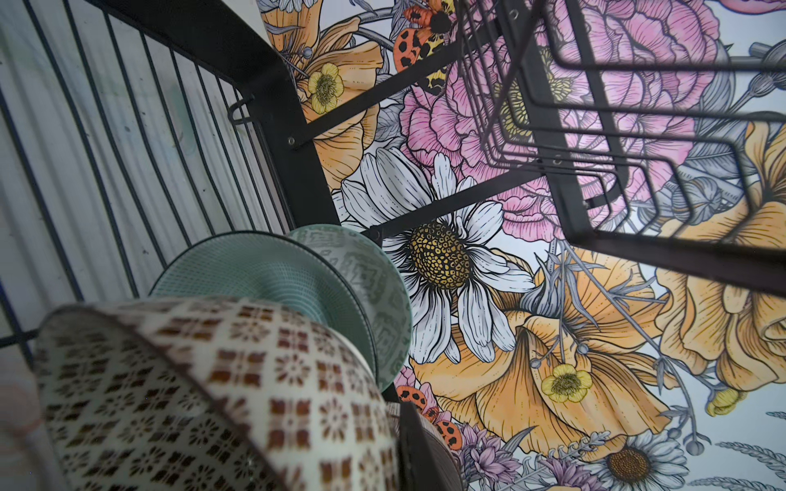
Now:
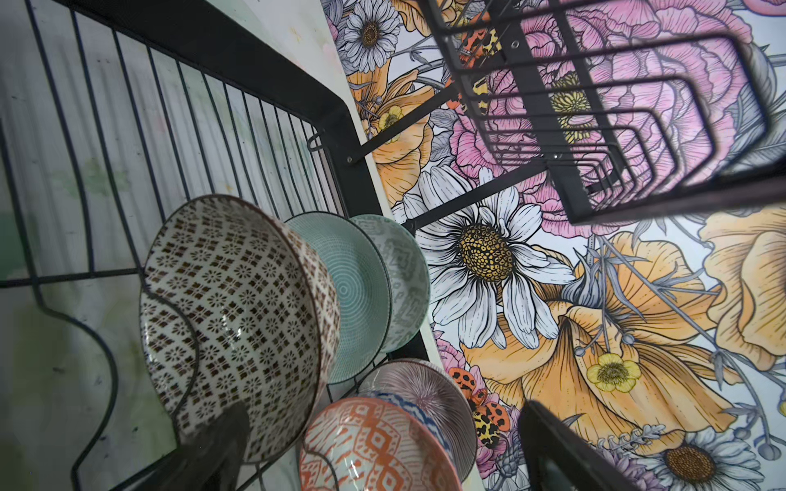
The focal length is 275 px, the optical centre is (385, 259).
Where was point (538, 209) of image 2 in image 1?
[499, 207]
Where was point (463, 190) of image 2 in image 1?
[415, 181]
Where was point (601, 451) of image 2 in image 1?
[551, 461]
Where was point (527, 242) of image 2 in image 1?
[486, 245]
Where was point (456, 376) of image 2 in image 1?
[404, 395]
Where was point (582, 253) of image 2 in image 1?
[543, 259]
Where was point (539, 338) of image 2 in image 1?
[495, 351]
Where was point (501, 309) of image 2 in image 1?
[456, 320]
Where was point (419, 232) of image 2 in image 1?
[362, 230]
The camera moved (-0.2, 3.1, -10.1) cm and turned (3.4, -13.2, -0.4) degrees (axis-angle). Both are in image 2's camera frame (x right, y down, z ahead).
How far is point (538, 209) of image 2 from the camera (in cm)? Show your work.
In image 1: (499, 207)
Lens distortion: small
Without the rotation = (499, 207) rotated by (-3.4, 13.2, 0.4) degrees = (581, 219)
Parallax in x = 581 − 538 = 43 px
Pixels from centre = 581 − 385 = 196 px
Depth = (focal length × move right − pixels from centre × move ahead) / parallax = (275 × (-0.2) − 196 × (-10.1)) / 43 = (-55 − (-1979.6)) / 43 = 1924.6 / 43 = 44.8 cm
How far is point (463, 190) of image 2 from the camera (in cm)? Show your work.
In image 1: (415, 181)
Lens distortion: small
Without the rotation = (415, 181) rotated by (-3.4, 13.2, 0.4) degrees = (482, 195)
Parallax in x = 482 − 463 = 19 px
Pixels from centre = 482 − 385 = 97 px
Depth = (focal length × move right − pixels from centre × move ahead) / parallax = (275 × (-0.2) − 97 × (-10.1)) / 19 = (-55 − (-979.7)) / 19 = 924.7 / 19 = 48.7 cm
